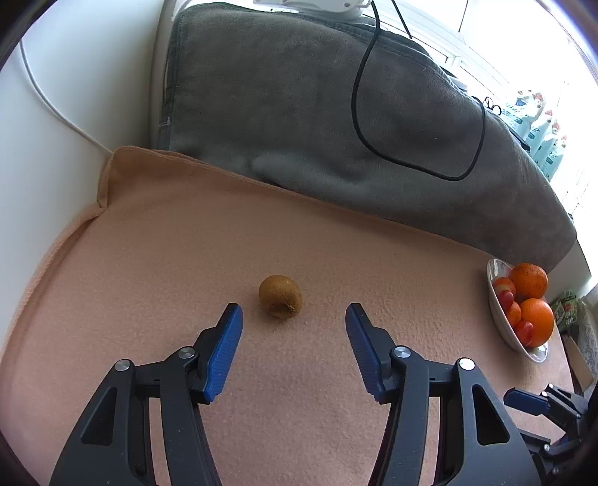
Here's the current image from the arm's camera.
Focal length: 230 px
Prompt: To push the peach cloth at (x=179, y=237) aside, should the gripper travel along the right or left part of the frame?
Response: Left.

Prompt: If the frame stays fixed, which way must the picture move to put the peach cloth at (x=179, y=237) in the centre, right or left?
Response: Right.

